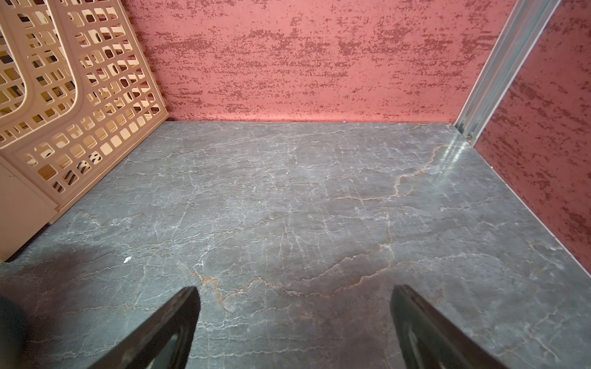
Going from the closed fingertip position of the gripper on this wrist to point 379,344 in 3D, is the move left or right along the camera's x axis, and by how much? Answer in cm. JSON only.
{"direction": "right", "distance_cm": 6.6}

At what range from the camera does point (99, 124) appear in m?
0.301

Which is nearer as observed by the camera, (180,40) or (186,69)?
(180,40)

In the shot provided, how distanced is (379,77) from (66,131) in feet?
1.551

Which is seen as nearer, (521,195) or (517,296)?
(517,296)

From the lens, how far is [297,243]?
222 millimetres

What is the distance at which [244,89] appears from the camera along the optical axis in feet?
1.340

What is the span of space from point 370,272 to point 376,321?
0.125 ft

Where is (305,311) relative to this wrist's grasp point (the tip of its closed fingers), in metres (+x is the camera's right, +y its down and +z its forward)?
(0.011, 0.052, 0.081)

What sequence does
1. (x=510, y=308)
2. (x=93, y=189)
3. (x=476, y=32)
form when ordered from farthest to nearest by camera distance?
(x=476, y=32) > (x=93, y=189) > (x=510, y=308)

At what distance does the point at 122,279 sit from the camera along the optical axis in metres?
0.203

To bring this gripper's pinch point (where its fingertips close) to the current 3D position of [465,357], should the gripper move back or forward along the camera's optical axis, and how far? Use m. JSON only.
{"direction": "back", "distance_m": 0.036}

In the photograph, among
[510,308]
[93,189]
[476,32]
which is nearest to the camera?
[510,308]

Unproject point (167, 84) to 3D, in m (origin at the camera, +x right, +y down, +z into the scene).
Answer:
(-0.245, -0.180, 0.411)

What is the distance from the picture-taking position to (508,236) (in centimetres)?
21.6

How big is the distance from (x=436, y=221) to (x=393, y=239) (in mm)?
58

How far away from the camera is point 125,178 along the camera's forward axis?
310 millimetres

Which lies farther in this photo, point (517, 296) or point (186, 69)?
point (186, 69)

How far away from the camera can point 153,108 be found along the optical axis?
0.414m

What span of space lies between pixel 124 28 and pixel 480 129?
25.01 inches

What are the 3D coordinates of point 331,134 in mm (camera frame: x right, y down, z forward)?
(70, -77, 367)

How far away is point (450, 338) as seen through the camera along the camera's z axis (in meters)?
0.065

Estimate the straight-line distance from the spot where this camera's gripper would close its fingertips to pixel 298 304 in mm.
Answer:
98

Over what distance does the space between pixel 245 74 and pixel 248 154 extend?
15.7cm

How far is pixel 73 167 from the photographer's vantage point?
272 millimetres

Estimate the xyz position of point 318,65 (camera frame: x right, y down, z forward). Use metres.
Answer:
(0.048, -0.193, 0.372)

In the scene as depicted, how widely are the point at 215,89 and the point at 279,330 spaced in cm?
40.0
